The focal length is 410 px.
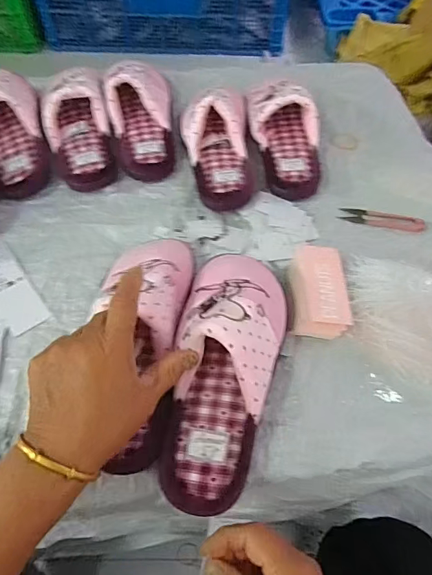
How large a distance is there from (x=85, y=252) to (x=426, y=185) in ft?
1.494

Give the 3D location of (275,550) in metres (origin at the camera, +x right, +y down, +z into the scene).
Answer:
(0.044, 0.195, 0.303)

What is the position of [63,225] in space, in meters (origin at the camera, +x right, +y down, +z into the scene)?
(-0.195, -0.080, 0.521)

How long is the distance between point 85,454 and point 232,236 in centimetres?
30.9

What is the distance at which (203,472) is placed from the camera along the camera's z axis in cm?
33.7

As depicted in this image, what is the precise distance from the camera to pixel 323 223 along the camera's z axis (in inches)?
20.36

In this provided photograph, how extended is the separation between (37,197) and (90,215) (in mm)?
80

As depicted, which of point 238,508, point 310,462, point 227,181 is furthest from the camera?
point 227,181

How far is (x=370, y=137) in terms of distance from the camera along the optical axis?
60.5 centimetres

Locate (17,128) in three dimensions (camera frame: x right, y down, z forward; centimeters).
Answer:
(-28.2, -22.6, 58.0)

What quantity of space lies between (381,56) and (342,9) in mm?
603

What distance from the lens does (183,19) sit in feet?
5.201

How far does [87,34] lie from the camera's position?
1.649 m

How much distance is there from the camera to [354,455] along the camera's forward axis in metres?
0.374

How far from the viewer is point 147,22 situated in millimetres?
1579

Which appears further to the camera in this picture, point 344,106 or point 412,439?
point 344,106

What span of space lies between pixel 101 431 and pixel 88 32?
1818 mm

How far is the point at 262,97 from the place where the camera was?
593mm

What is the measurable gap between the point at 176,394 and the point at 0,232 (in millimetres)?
326

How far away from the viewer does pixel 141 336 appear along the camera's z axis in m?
0.395

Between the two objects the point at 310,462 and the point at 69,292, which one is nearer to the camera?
the point at 310,462

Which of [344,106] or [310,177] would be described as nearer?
[310,177]

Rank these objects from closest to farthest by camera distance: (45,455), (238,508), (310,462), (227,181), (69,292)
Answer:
(45,455) → (310,462) → (238,508) → (69,292) → (227,181)
